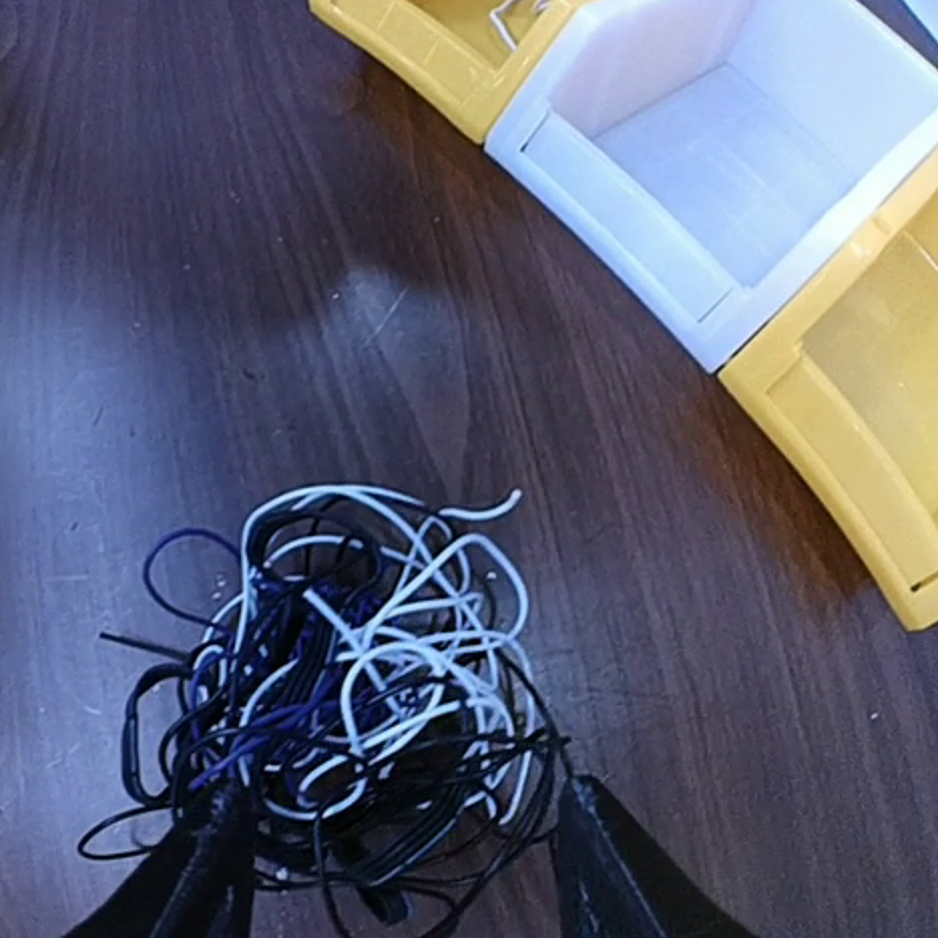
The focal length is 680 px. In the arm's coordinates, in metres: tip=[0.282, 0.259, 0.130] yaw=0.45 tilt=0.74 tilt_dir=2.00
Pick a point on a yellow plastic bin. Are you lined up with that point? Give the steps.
Yellow plastic bin: pixel (886, 380)
Spot straight below the gripper: (402, 770)
Gap right in the picture ≈ 0.209 m
Gap up in the picture ≈ 0.123 m
Picture right, in the arm's axes = (cos(yaw), sin(yaw)) = (cos(0.45), sin(0.45)) = (0.900, 0.435)
Picture up, in the arm's axes = (-sin(yaw), cos(yaw)) = (-0.435, 0.900)
Move = gap right × picture right + gap up × picture up = 0.209 × (0.900, 0.435) + 0.123 × (-0.435, 0.900) = (0.135, 0.202) m
New position = tip + move = (0.282, 0.259) + (0.135, 0.202) = (0.417, 0.461) m
Length of the move = √(0.135² + 0.202²) = 0.243 m
Lined up (within 0.02 m)? 0.243 ≥ 0.02, so no
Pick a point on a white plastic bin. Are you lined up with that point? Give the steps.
White plastic bin: pixel (716, 125)
Spot straight below the gripper: (402, 770)
Gap right in the picture ≈ 0.156 m
Gap up in the picture ≈ 0.256 m
Picture right, in the arm's axes = (cos(yaw), sin(yaw)) = (cos(0.45), sin(0.45)) = (0.900, 0.435)
Picture up, in the arm's axes = (-sin(yaw), cos(yaw)) = (-0.435, 0.900)
Move = gap right × picture right + gap up × picture up = 0.156 × (0.900, 0.435) + 0.256 × (-0.435, 0.900) = (0.029, 0.298) m
New position = tip + move = (0.282, 0.259) + (0.029, 0.298) = (0.311, 0.557) m
Length of the move = √(0.029² + 0.298²) = 0.299 m
Lined up (within 0.02 m)? 0.299 ≥ 0.02, so no
